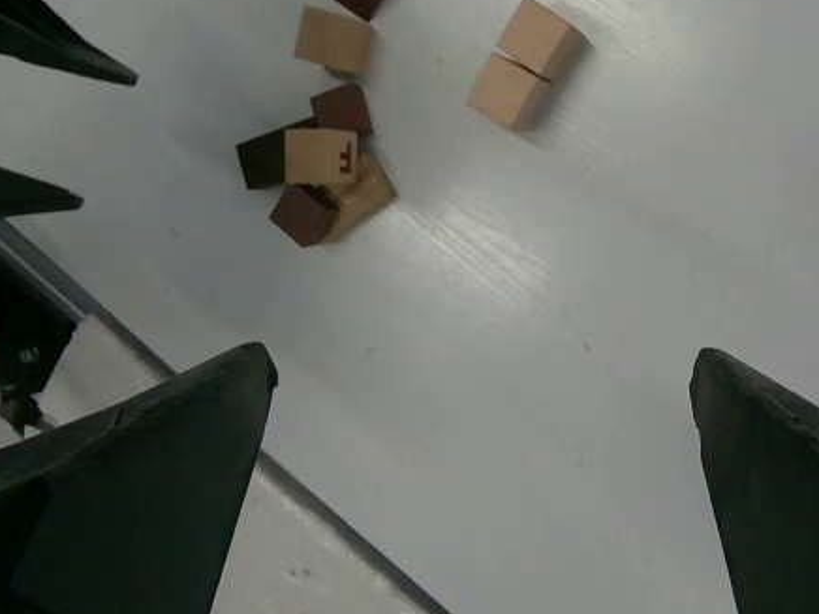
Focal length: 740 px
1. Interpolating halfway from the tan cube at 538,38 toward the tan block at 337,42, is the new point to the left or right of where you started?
left
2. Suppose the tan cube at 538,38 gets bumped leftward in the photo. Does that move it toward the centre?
yes
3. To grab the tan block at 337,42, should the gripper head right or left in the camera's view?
left
